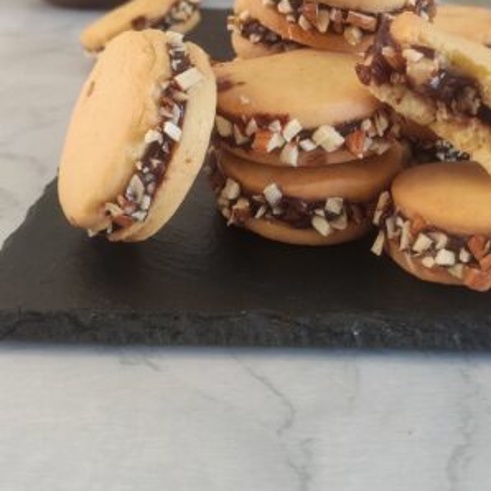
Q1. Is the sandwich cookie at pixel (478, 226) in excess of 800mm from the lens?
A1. No

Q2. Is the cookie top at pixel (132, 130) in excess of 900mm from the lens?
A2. No

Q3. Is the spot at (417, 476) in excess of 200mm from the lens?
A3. Yes

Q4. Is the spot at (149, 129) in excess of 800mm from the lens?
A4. No

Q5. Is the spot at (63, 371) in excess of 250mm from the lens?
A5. Yes

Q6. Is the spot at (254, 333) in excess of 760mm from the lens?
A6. No

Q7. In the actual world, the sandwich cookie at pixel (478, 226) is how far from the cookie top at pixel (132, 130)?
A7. Straight line: 104mm.

